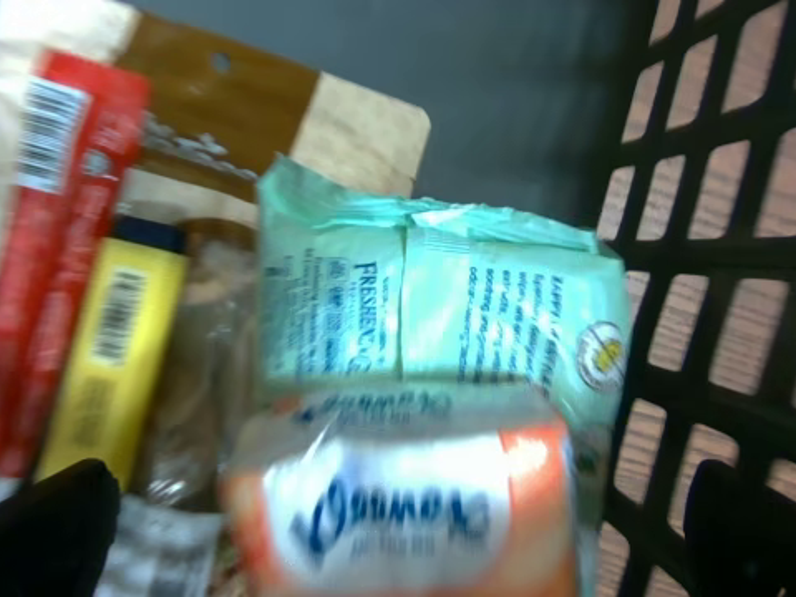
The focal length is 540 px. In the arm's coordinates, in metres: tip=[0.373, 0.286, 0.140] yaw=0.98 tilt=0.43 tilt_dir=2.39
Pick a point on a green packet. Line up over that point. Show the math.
Green packet: pixel (425, 289)
Where the gripper would land: (386, 490)
Gap right in the picture ~ 0.007 m
Gap up in the picture ~ 0.036 m
Picture right, in the arm's axes = (cos(yaw), sin(yaw)) = (cos(0.98), sin(0.98)) = (0.557, 0.830)
Picture up, in the arm's axes = (-sin(yaw), cos(yaw)) = (-0.830, 0.557)
Move = gap right * picture right + gap up * picture up = 0.007 * (0.557, 0.830) + 0.036 * (-0.830, 0.557) = (-0.026, 0.026) m
Target = tip + move = (0.373, 0.286) + (-0.026, 0.026) = (0.347, 0.312) m
Distance to move = sqrt((-0.026)**2 + 0.026**2) = 0.037 m
Lined up before the move (within 0.02 m)? 0.037 >= 0.02, so no
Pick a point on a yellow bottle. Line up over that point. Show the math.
Yellow bottle: pixel (141, 264)
Where the gripper would land: (386, 490)
Gap right in the picture ~ -0.070 m
Gap up in the picture ~ 0.042 m
Picture right, in the arm's axes = (cos(yaw), sin(yaw)) = (cos(0.98), sin(0.98)) = (0.557, 0.830)
Picture up, in the arm's axes = (-sin(yaw), cos(yaw)) = (-0.830, 0.557)
Move = gap right * picture right + gap up * picture up = -0.070 * (0.557, 0.830) + 0.042 * (-0.830, 0.557) = (-0.074, -0.035) m
Target = tip + move = (0.373, 0.286) + (-0.074, -0.035) = (0.299, 0.251) m
Distance to move = sqrt((-0.074)**2 + (-0.035)**2) = 0.082 m
Lined up before the move (within 0.02 m)? 0.082 >= 0.02, so no
